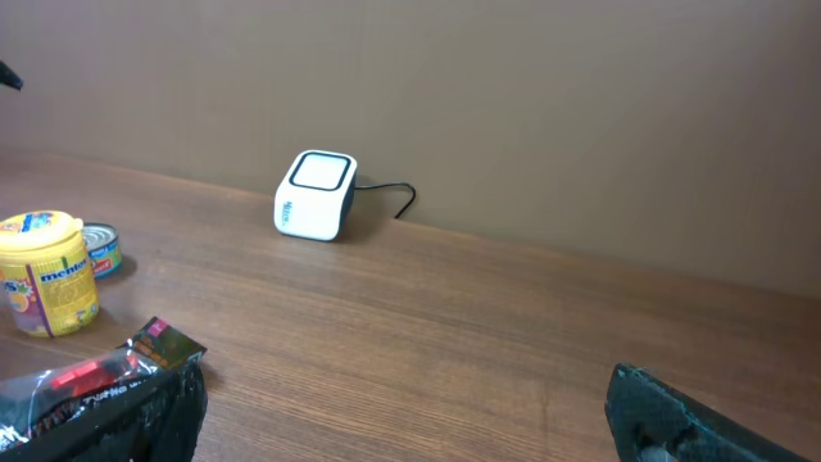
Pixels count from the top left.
Where's the yellow can relative to the claw, left or right? Left.
find the forward offset of the yellow can from the fingertips along the gripper's axis Roughly 200 mm.
